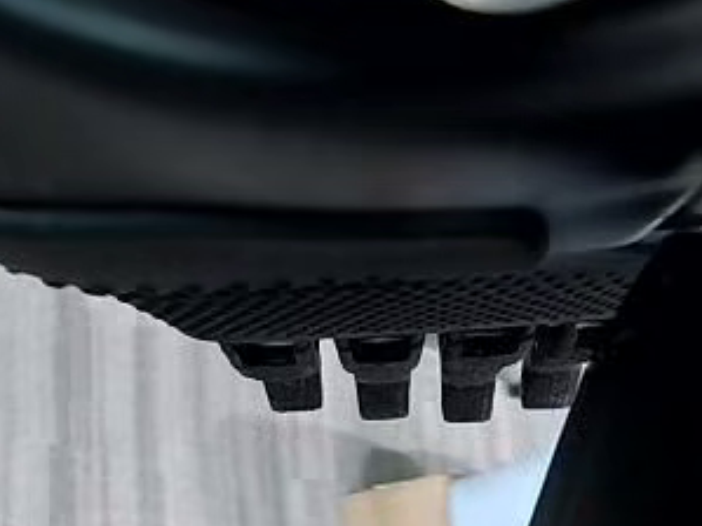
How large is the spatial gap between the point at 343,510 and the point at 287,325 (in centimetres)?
98.5

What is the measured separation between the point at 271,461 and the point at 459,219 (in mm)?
946

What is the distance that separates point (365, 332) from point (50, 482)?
0.70 meters

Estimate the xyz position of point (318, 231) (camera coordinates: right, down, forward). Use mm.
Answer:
(-3, -3, 67)

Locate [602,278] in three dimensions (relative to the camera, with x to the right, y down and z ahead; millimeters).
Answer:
(28, 2, 77)

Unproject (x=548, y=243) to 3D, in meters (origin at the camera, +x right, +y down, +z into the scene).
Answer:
(0.018, -0.002, 0.065)

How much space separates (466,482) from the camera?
912 millimetres

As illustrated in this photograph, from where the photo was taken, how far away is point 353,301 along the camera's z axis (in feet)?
0.29

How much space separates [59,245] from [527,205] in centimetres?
4.5

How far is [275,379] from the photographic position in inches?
5.77

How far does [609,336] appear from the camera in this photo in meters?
0.07

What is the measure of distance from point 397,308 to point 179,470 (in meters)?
0.81

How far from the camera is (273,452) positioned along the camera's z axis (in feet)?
3.19

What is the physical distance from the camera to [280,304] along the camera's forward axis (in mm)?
92

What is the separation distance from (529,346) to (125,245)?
77 mm

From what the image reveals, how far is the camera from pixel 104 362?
0.81 metres

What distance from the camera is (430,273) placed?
0.240 feet

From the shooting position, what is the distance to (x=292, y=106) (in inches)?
2.16
